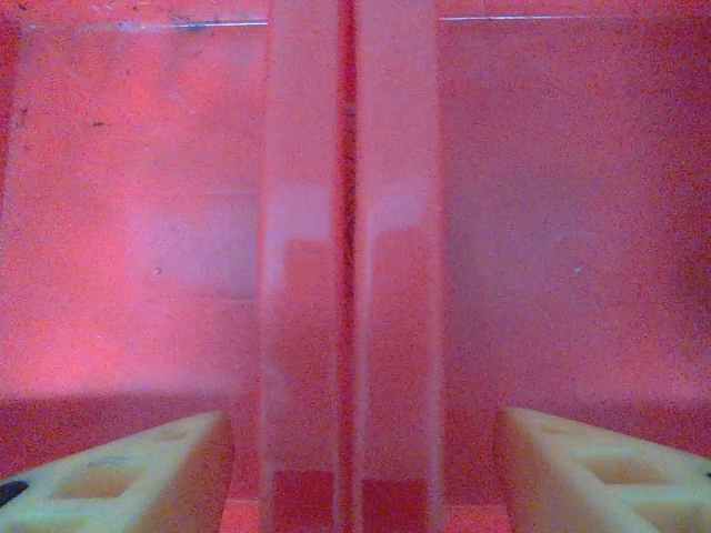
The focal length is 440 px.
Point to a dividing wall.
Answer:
(356, 222)

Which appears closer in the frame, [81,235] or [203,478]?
[203,478]

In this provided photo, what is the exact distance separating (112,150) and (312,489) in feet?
0.411

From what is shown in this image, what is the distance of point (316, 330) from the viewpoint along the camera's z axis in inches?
1.89

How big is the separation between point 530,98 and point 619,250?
0.051 meters

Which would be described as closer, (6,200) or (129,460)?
(129,460)

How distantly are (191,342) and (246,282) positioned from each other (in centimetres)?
2.3

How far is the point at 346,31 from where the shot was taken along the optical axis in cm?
5.3

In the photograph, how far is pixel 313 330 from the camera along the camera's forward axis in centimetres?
4.8

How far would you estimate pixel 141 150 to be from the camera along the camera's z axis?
0.131 meters

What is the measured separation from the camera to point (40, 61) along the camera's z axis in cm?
13.5

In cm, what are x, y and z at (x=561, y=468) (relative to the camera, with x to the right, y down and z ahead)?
(3.1, 3.1, 6.6)

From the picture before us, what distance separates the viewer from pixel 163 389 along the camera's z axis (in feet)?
0.400

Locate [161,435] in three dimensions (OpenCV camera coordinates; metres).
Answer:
(-0.036, 0.031, 0.078)

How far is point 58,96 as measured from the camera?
0.134 metres

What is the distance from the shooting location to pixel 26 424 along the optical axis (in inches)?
4.81

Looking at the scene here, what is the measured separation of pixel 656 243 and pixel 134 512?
0.137 metres

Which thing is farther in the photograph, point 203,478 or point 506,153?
point 506,153
